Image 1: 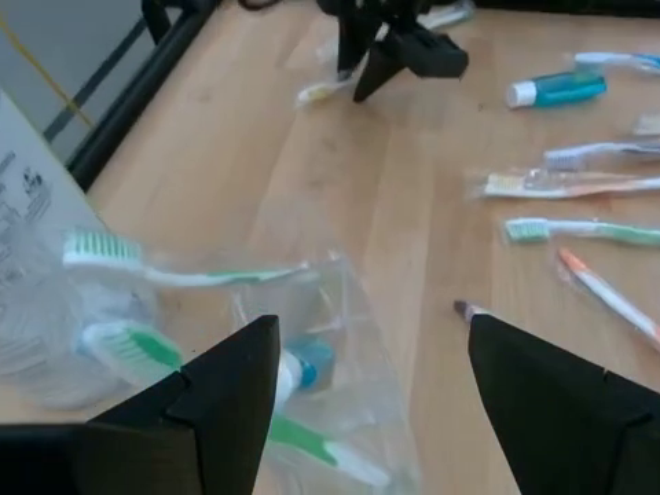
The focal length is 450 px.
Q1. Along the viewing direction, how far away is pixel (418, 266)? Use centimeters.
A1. ~32.9 cm

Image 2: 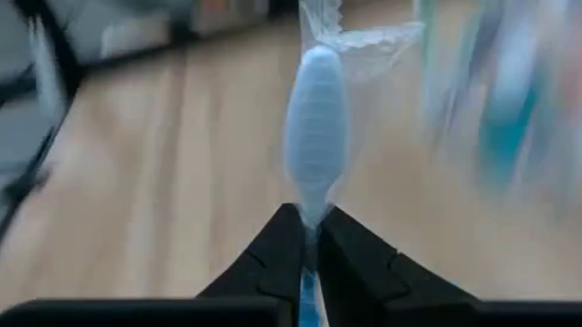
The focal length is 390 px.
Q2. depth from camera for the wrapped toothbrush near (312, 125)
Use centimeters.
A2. ~9.2 cm

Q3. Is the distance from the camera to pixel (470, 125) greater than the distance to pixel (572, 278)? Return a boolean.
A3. true

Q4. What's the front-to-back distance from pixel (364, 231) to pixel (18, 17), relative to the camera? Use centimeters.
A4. ~45.9 cm

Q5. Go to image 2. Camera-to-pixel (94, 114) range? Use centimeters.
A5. ~52.9 cm

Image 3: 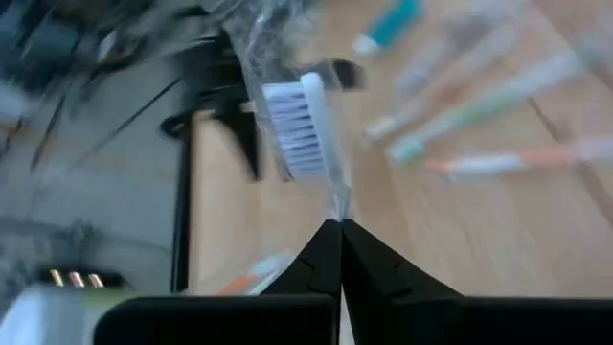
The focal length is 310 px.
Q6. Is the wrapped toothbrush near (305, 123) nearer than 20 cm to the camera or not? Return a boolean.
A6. true

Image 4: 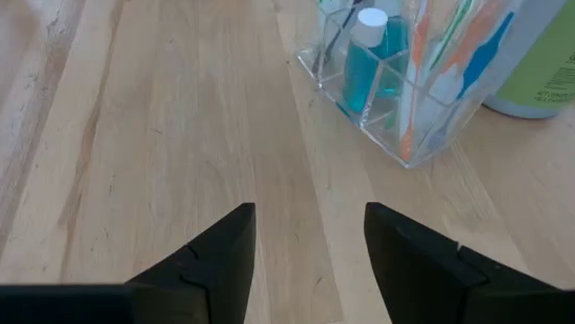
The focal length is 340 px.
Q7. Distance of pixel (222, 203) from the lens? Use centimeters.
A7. ~26.9 cm

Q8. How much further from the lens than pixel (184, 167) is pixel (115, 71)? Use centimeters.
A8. ~6.1 cm

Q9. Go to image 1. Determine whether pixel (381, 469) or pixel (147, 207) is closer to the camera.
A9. pixel (381, 469)

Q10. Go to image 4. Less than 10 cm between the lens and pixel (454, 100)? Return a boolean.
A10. false

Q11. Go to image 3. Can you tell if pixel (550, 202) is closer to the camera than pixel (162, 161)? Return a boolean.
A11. true

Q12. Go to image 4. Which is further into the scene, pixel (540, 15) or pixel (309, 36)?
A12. pixel (309, 36)

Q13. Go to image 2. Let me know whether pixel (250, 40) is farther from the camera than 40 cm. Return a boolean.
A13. true

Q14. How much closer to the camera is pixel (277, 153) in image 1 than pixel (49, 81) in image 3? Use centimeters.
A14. 365.8 cm

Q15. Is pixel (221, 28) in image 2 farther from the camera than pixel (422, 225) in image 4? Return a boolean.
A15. true

